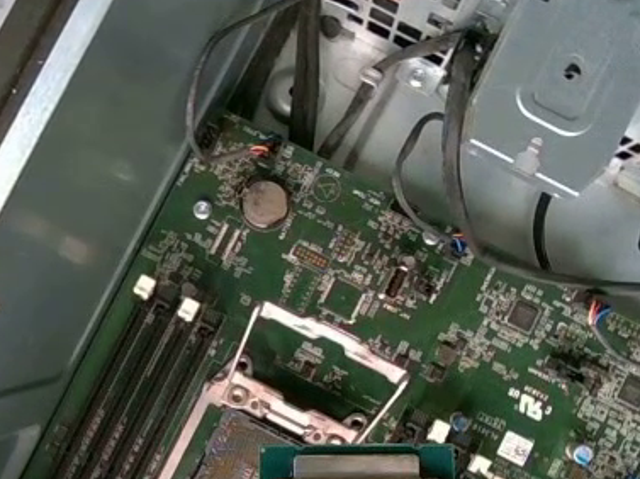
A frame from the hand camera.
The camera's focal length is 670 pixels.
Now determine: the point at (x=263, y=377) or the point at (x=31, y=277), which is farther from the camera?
The point at (x=263, y=377)

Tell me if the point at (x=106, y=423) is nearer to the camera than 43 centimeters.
Yes

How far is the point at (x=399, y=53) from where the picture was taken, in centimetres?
30.5 centimeters

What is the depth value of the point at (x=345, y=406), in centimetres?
28.8 centimeters

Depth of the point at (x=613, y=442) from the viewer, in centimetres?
28.8 centimeters

